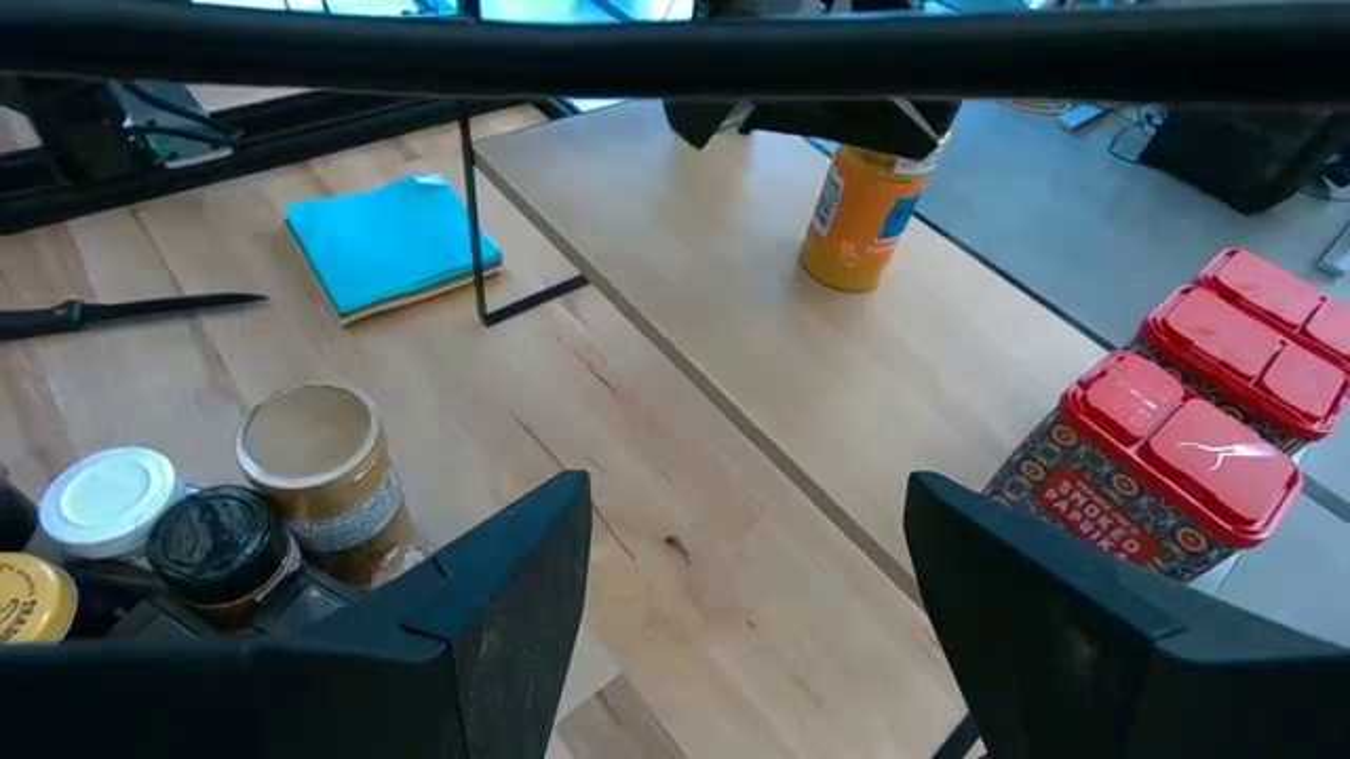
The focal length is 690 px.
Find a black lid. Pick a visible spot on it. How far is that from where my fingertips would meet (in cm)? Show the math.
Where the fingertips would meet: at (753, 498), depth ≈ 10.9 cm
Black lid: at (218, 547), depth ≈ 26.9 cm
Ahead = object depth − fingertip depth = 26.9 − 10.9 = 16.0 cm
Right of the fingertips ≈ -19.7 cm
Down from the fingertips ≈ 4.7 cm
Total distance = √(ahead² + right² + down²) = √(16.0² + (-19.7)² + 4.7²) = 25.8 cm
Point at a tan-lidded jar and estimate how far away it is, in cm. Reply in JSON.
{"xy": [311, 450], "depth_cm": 29.8}
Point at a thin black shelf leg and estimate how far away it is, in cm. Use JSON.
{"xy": [479, 296], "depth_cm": 50.1}
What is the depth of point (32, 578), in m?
0.248
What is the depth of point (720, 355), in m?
0.320
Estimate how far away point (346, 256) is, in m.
0.510
